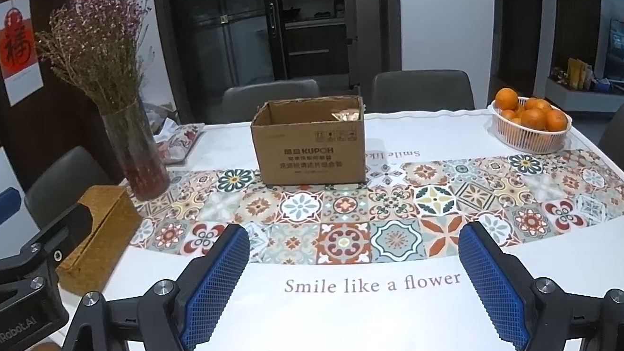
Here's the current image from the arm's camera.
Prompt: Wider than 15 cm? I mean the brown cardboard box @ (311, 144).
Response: yes

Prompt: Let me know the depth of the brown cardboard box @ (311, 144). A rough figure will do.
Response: It's about 58 cm away.

